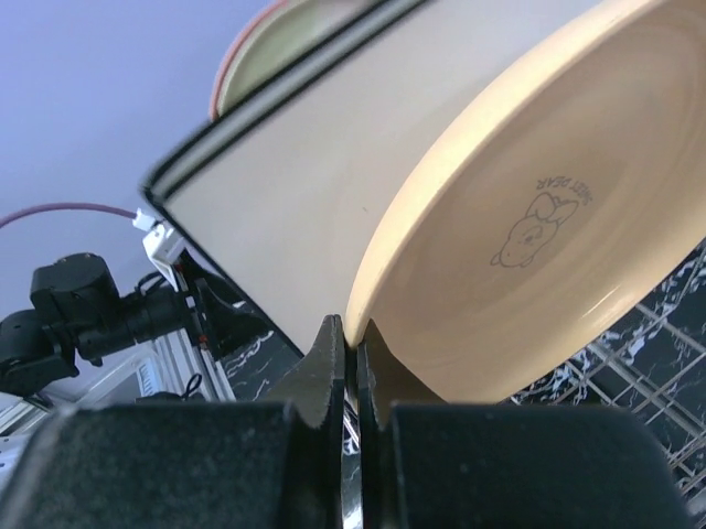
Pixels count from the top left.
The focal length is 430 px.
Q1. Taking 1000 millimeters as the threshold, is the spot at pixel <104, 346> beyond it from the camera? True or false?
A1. False

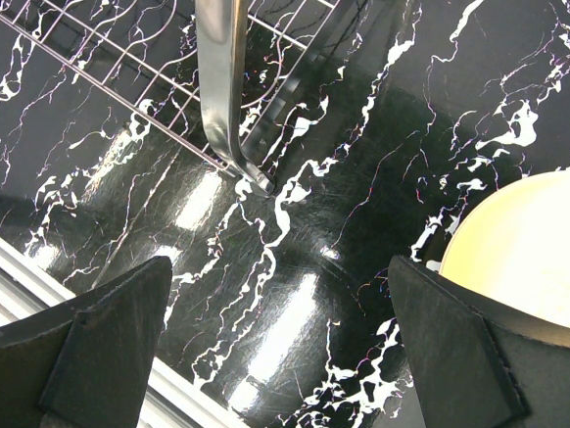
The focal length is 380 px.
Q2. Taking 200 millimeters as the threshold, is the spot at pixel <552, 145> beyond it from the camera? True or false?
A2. True

